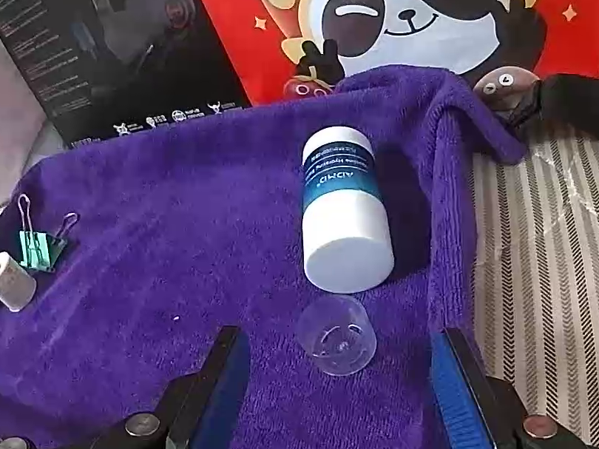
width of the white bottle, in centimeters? 3.4 centimetres
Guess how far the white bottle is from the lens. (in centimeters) 17.7 centimetres
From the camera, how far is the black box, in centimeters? 26.0 centimetres
